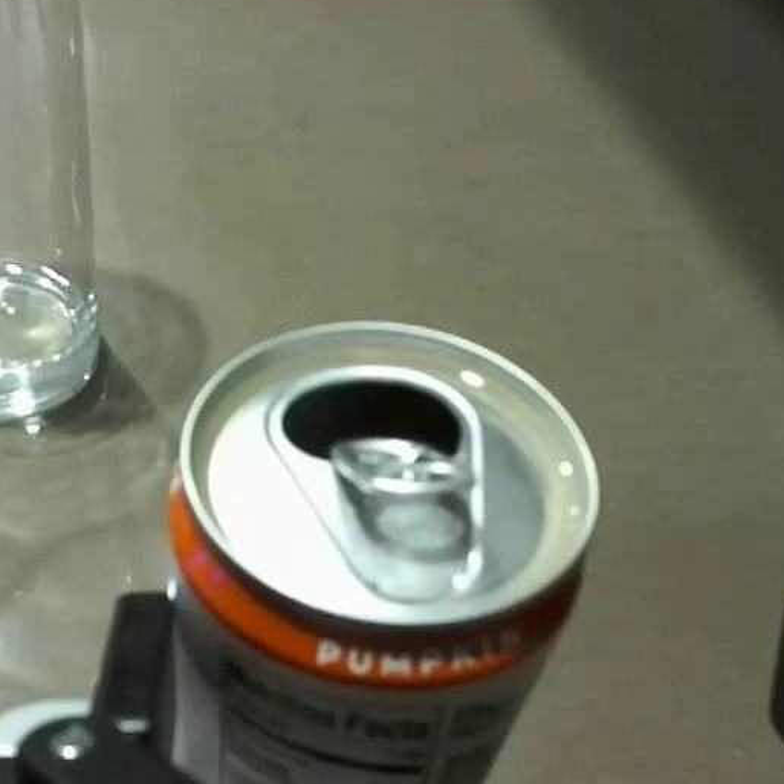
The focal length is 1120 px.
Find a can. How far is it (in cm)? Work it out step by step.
Location: (393, 560)
Opposite edges: (174, 483), (543, 662)
Size in pixels = √((543 - 174)² + (662 - 483)²) = 410 px
Real size ≈ 5.6 cm
Distance = focal length × real size / size in pixels = 1120 × 5.6 / 410 = 15.3 cm
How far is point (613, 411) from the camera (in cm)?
34.9
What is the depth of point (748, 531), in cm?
31.9
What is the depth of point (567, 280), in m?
0.39
